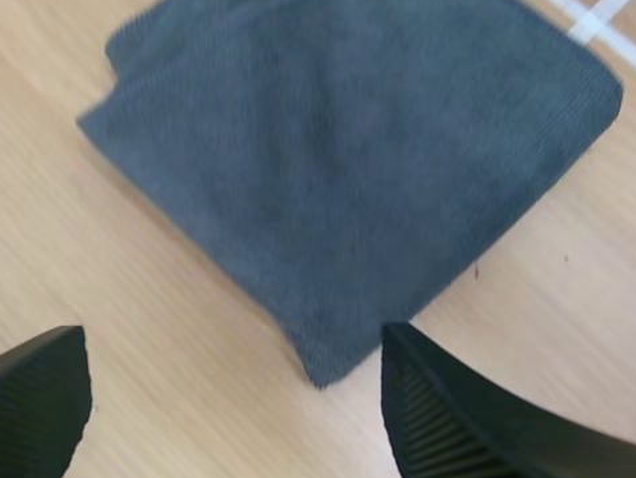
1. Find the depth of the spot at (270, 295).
I'd estimate 21.6 centimetres.
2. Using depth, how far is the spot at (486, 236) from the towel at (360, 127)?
About 7.3 centimetres.
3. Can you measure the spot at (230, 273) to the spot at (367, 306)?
My estimate is 5.9 centimetres.
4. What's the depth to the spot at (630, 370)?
It's 24.1 centimetres away.
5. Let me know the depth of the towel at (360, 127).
23.4 centimetres or so.
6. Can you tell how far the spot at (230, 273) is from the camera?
Approximately 21.7 centimetres.
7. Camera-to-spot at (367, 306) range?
21.8 centimetres from the camera.
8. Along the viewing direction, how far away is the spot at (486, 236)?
Depth: 22.9 centimetres.
